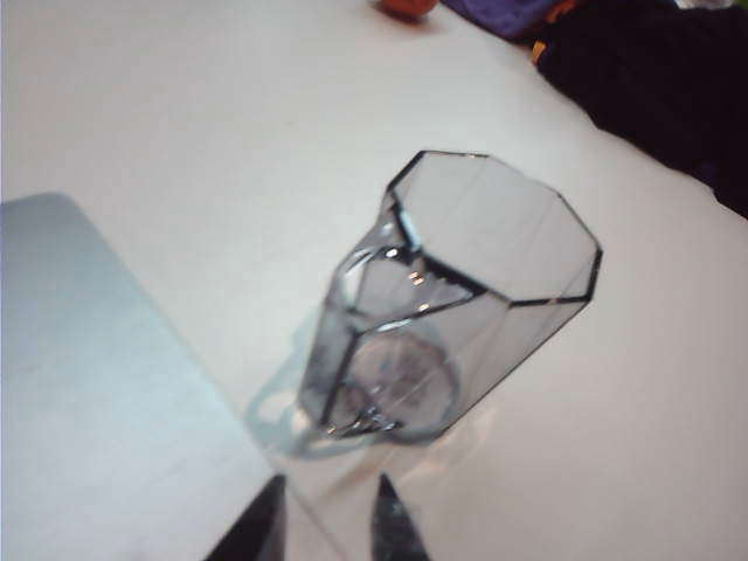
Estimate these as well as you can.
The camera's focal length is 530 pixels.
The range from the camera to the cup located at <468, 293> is 15.9cm.
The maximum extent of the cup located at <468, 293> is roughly 12.4cm.
